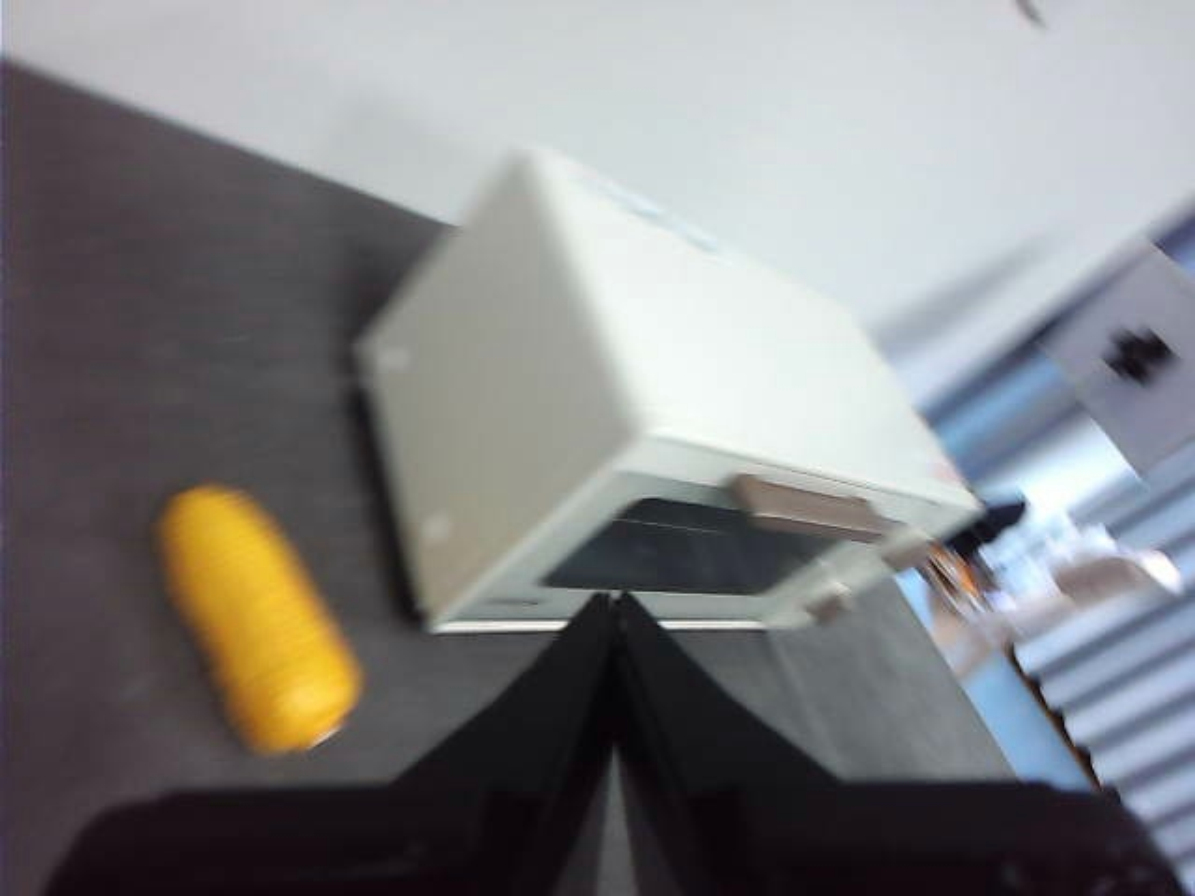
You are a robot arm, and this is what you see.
Q: Thinking about their actual sizes, which is smaller, the cream-white boxy toaster oven @ (617,409) or the yellow corn cob @ (281,658)?
A: The yellow corn cob.
Q: In relation to the beige bar handle @ (781,508), is the yellow corn cob @ (281,658) right or left in the image?
A: Left.
Q: Image question: is the yellow corn cob @ (281,658) up or down from the cream-white boxy toaster oven @ (617,409)?
A: Down.
Q: Taking the yellow corn cob @ (281,658) as the starting point, is the beige bar handle @ (781,508) up or down in the frame?
A: Up.
Q: Compared with the cream-white boxy toaster oven @ (617,409), which side is the yellow corn cob @ (281,658) on in the image, left or right?
A: Left.
